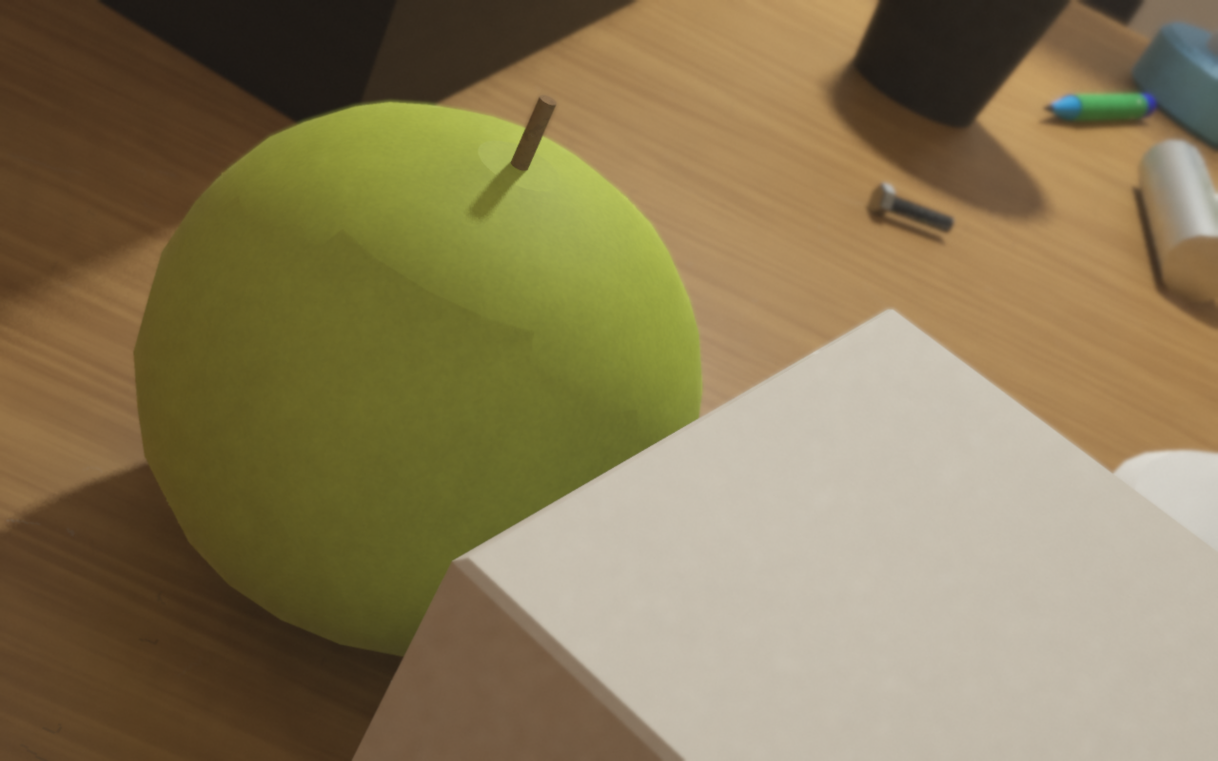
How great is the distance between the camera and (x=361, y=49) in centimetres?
30.1

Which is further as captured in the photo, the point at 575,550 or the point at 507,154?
the point at 507,154

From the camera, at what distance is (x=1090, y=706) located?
125mm

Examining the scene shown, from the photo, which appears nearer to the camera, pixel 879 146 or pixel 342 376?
pixel 342 376

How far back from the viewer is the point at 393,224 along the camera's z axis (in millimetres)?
161

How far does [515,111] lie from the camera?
0.372 metres

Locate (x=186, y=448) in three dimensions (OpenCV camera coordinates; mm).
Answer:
(-53, 9, 166)

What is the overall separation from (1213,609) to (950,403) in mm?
37

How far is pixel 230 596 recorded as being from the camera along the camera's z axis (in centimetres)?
19.8

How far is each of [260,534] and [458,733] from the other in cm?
6.2

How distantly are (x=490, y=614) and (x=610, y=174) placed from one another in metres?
0.273

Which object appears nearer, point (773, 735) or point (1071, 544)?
point (773, 735)

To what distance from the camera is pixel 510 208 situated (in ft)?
0.549

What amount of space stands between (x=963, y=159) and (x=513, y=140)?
36.5 cm

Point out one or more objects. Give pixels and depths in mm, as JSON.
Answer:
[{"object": "bolt", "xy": [907, 209], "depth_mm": 426}]

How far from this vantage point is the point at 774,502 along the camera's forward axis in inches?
5.08

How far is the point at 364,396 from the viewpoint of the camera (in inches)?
6.10

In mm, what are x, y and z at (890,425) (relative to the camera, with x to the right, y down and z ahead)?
(32, 5, 151)
